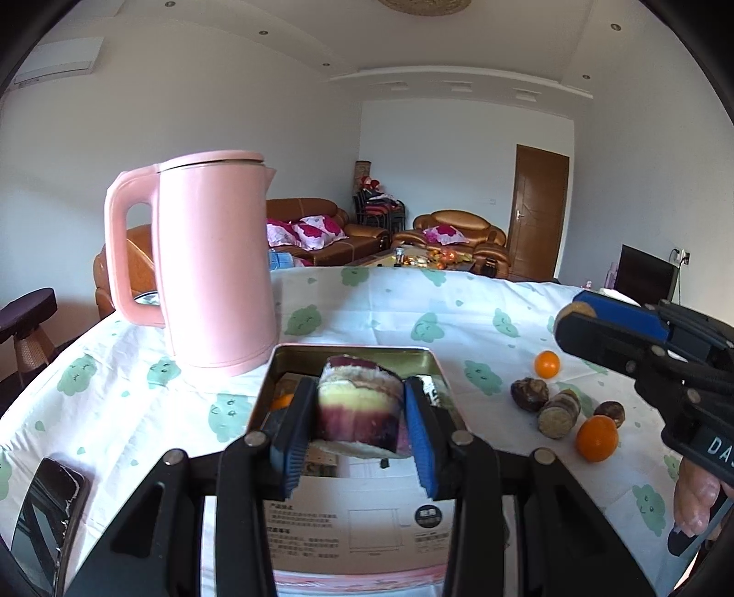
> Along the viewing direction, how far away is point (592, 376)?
0.9 feet
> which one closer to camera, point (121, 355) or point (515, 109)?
point (121, 355)
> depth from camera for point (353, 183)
14.3 feet
